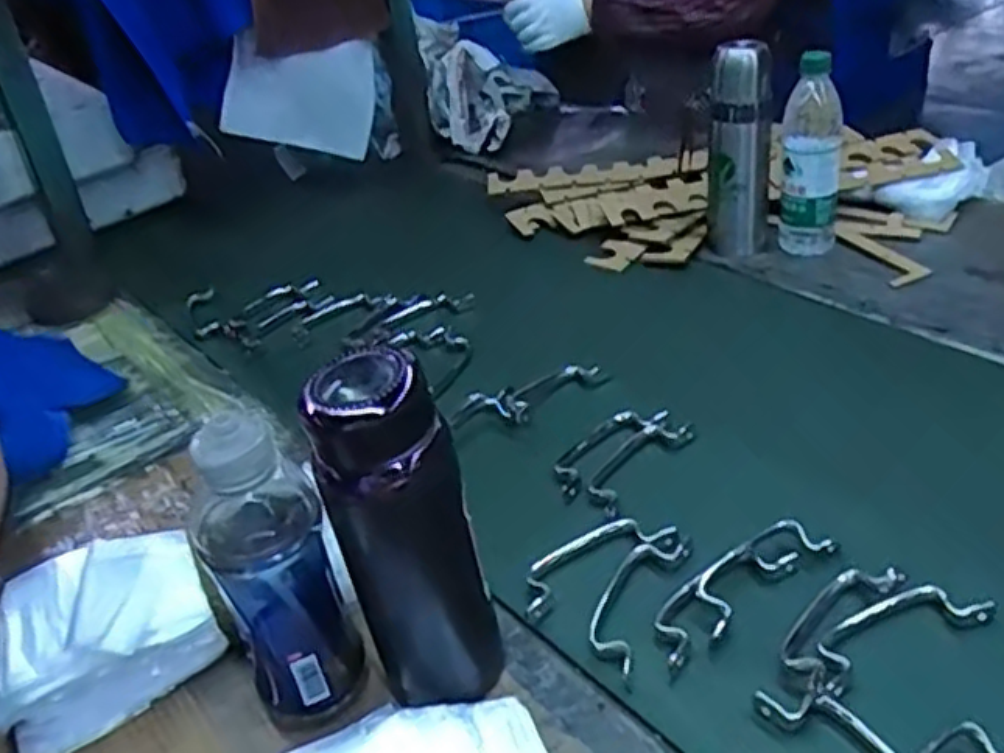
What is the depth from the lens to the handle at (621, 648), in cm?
61.7
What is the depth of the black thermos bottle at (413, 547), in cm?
52.1
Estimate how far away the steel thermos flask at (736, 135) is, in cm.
102.0
